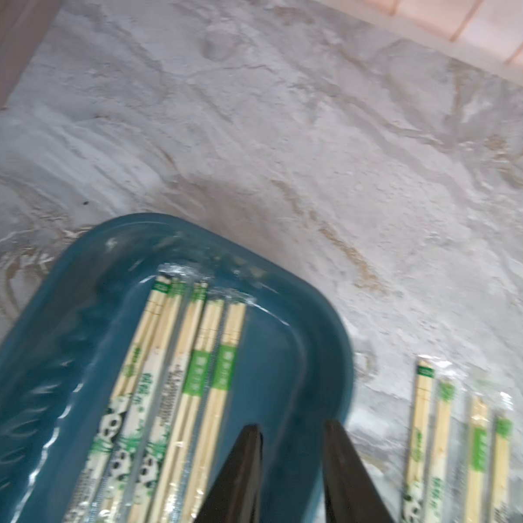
To get the panda at (120, 467) closer to the gripper, should someone slide it left or right in the camera image?
right
If the robot kept only the right half of the image, would the part of the shallow dark teal plastic tray at (3, 465) still be visible?
no
If you covered the half of the photo that does show the part of the shallow dark teal plastic tray at (3, 465), which half would stay visible, left or right?
right
